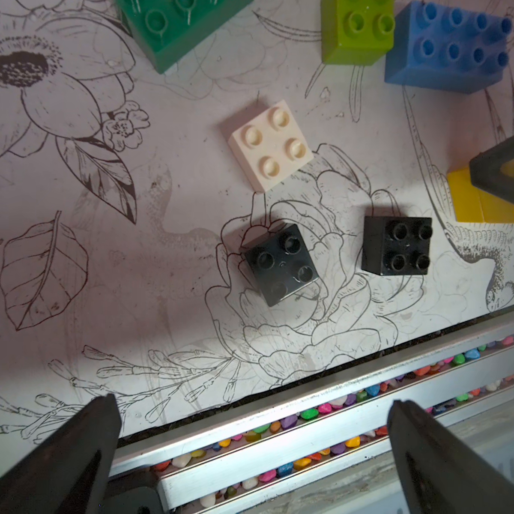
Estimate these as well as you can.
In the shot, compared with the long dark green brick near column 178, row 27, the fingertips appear lower.
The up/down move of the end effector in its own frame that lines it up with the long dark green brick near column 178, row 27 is 4 inches up.
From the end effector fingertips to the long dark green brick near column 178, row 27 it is 6 inches.
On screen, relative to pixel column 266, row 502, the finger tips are higher.
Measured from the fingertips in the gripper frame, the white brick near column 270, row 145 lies 0 inches right, 3 inches up and 3 inches forward.
